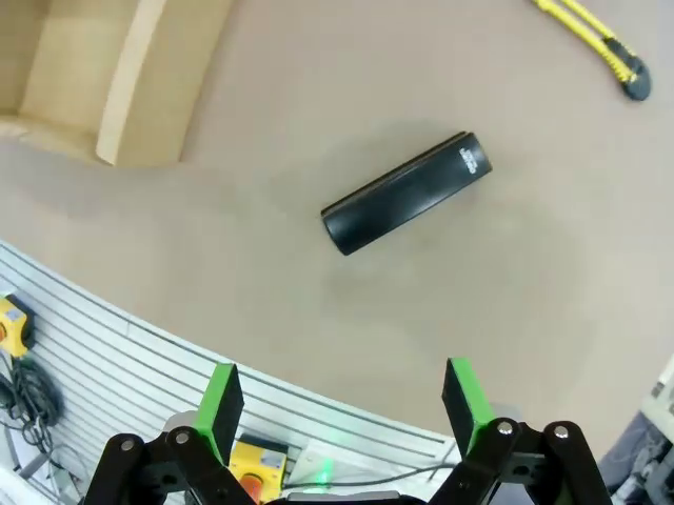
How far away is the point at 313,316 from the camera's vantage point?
0.987 feet

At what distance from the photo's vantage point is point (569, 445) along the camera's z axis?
8.0 cm

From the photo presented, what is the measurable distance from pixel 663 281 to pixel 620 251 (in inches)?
2.71

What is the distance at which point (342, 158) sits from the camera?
267 millimetres

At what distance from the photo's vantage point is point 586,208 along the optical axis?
255mm

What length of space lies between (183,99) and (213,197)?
80mm

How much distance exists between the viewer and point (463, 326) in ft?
0.952

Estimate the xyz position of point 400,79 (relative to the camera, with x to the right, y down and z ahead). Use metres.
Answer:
(0.045, -0.128, 0.247)

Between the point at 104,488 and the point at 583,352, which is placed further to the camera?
the point at 583,352

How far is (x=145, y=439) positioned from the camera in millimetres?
542

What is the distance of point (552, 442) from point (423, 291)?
8.07 inches

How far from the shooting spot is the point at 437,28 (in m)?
0.234

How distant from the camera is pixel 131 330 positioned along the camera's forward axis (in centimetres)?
48.7

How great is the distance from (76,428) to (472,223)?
2.502ft

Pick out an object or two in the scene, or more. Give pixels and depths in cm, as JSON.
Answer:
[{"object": "knife", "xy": [589, 37], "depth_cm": 21.0}]

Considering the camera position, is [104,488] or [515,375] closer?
[104,488]

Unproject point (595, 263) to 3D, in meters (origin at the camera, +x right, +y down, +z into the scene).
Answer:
(0.213, 0.003, 0.265)

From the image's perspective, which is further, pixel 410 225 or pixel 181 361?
pixel 181 361
